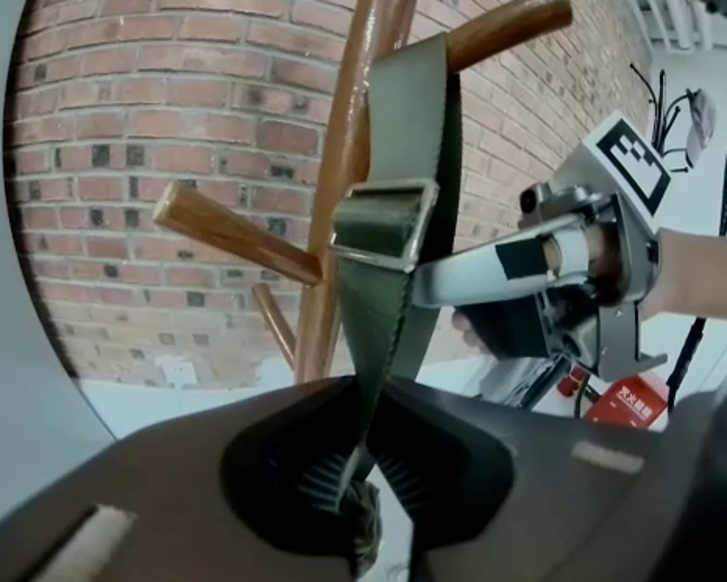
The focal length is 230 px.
<question>What is the true 3D distance from the point at 492,364 to the point at 258,85? Give it in millimetres.</question>
<answer>roughly 1338 mm</answer>
<question>What is the true 3D distance from the point at 539,211 to the point at 495,75? Give it in millimetres.</question>
<answer>roughly 565 mm</answer>
<question>What is the true 3D distance from the point at 155,180 to the point at 186,169? Give it in millimetres.</question>
<answer>roughly 65 mm</answer>
<question>Tell me the distance between the camera and the point at 492,364. Give it in millimetres.</question>
<answer>The point at 492,364 sits about 1071 mm away.</answer>
<question>depth of the point at 192,398
Give it in millimetres.</question>
<answer>Roughly 610 mm.</answer>
<question>Report the depth value at the point at 258,85. Give it in millimetres.</question>
<answer>I'd estimate 290 mm.</answer>
